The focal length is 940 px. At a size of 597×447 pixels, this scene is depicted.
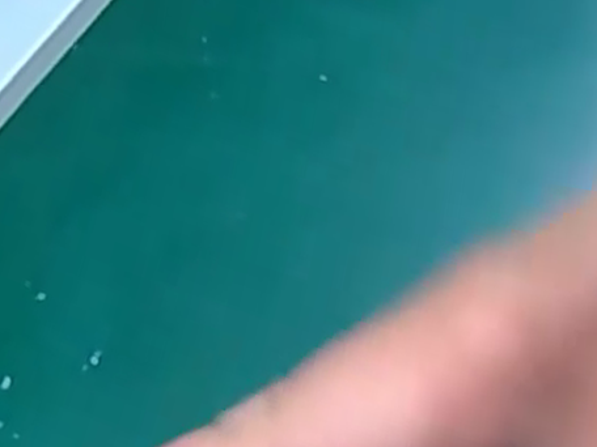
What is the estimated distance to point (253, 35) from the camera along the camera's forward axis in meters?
0.289

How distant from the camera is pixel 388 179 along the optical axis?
0.838 ft

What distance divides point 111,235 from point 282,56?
7.7cm

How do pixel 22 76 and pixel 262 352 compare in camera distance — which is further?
pixel 22 76

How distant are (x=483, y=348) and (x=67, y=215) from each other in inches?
6.07

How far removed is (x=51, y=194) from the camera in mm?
261

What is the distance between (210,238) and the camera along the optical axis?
0.249 meters

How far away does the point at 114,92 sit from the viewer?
11.01 inches

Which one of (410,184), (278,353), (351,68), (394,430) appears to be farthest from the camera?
(351,68)

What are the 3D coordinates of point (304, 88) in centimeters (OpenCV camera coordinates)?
(0.2, -4.0, 27.6)

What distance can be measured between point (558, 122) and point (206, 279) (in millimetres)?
106

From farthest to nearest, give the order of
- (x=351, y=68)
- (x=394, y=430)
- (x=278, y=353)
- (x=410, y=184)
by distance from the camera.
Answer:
(x=351, y=68) > (x=410, y=184) > (x=278, y=353) > (x=394, y=430)

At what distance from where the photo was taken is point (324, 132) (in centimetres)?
26.7

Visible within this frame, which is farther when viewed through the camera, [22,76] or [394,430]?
[22,76]

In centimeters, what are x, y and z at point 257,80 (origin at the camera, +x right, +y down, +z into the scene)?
(-1.2, -4.3, 27.9)

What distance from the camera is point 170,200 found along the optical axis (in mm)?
258

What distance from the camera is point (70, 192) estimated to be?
0.858 feet

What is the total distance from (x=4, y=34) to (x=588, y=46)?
17.9 cm

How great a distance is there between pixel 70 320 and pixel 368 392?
0.408 feet

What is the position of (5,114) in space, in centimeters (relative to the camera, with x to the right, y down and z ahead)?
(-8.6, -3.2, 27.5)

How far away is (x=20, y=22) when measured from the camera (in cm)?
29.4

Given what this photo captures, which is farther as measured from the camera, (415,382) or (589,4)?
(589,4)

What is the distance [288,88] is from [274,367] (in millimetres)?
90
